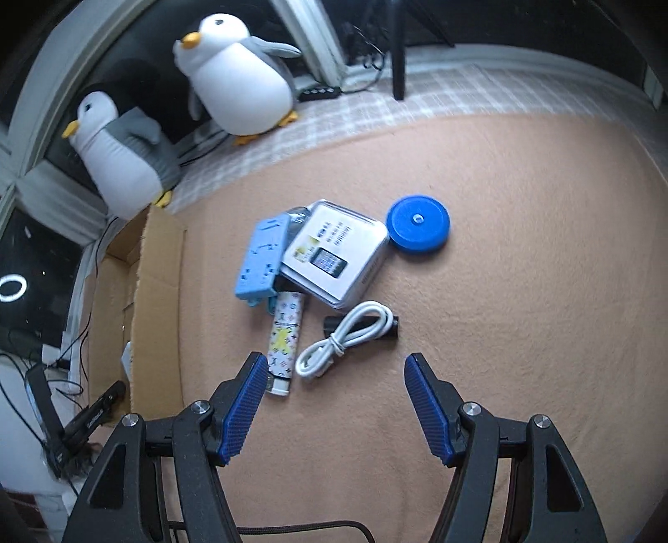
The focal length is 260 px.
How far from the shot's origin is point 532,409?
0.410 ft

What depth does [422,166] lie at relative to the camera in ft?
0.691

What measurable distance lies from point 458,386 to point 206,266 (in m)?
0.269

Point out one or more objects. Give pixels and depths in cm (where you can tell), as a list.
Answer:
- white box [331, 255]: 18.4 cm
- small black cylinder [393, 333]: 16.5 cm
- light blue case [262, 260]: 19.4 cm
- white coiled cable [344, 341]
- patterned tube [286, 342]: 19.0 cm
- blue round disc [419, 229]: 17.9 cm

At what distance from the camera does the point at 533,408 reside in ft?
0.409

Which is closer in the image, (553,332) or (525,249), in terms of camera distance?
(553,332)

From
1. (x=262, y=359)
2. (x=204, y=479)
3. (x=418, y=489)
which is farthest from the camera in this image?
(x=418, y=489)

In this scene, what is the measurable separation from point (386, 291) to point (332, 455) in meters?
0.130

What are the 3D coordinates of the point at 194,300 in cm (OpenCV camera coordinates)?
(-15.4, 1.1, 25.3)

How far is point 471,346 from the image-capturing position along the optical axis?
0.155 meters

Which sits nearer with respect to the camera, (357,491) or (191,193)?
(357,491)

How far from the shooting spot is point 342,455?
0.523 ft

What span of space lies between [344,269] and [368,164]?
4.90 inches

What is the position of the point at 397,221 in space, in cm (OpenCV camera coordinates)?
(4.7, -5.2, 18.7)

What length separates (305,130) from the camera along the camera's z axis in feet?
0.942

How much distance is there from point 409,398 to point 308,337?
0.291 feet

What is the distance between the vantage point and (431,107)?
0.236 meters

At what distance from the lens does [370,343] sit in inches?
7.08
